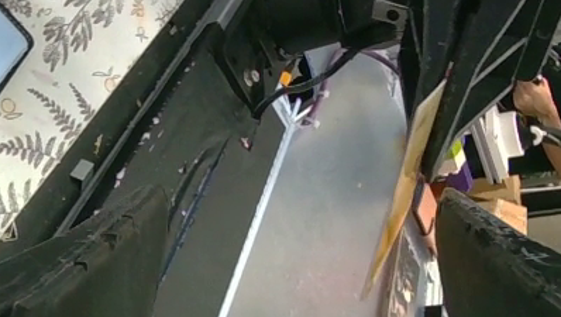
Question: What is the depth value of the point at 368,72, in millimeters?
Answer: That's 781 mm.

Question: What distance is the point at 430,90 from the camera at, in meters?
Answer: Roughly 0.209 m from the viewpoint.

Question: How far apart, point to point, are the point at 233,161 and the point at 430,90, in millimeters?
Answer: My estimate is 259 mm.

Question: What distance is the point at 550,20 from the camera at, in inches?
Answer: Estimated at 9.4 in.

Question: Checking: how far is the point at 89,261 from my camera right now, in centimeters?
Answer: The point at 89,261 sits about 9.7 cm away.

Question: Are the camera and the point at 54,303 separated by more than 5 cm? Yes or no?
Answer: yes

